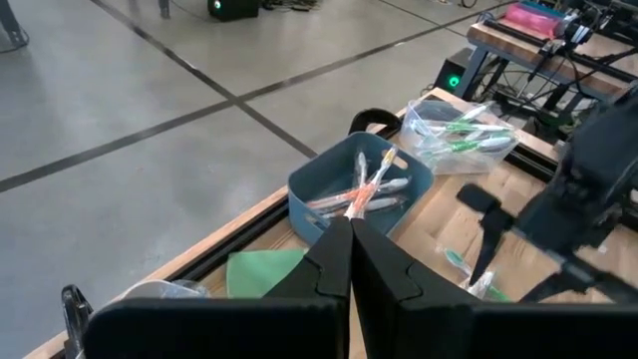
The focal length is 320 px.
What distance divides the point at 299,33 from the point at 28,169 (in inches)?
102.37

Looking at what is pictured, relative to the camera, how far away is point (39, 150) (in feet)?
5.106

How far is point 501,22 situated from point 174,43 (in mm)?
2377

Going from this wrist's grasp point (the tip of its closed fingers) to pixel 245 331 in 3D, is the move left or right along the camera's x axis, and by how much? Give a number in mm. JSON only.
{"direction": "left", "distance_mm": 18}

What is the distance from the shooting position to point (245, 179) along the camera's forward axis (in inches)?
66.06

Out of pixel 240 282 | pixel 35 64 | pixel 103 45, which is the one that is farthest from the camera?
pixel 103 45

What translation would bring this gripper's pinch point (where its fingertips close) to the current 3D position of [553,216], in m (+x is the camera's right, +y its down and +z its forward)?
(0.204, 0.013, 0.185)

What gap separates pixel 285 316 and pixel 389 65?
3421 mm

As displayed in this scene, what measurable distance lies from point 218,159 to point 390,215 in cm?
142.5

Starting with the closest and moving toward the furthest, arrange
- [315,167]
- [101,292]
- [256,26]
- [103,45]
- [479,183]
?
[315,167], [479,183], [101,292], [103,45], [256,26]

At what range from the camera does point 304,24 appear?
3.512 m

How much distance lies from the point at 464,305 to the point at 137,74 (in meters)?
2.627

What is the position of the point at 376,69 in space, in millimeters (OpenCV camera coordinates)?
(520, -1061, 3029)

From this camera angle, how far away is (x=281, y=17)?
138.55 inches

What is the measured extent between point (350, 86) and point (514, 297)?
2426mm

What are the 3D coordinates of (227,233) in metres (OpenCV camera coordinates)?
(-0.118, 0.066, 0.410)

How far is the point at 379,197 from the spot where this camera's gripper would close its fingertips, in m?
0.412

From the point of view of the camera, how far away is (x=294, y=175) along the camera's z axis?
0.421 meters

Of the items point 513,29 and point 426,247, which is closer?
point 426,247

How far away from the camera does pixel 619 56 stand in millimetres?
1382

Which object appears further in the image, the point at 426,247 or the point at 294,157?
the point at 294,157

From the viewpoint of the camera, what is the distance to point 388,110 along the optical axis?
2512mm

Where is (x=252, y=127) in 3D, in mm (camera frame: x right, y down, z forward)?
(-428, -345, 2026)

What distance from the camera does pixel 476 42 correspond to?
1570 mm

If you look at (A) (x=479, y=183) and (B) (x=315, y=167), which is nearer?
(B) (x=315, y=167)

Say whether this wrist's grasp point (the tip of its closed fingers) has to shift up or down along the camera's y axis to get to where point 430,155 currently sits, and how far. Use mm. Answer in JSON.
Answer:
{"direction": "up", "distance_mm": 70}

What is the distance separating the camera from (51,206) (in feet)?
4.400
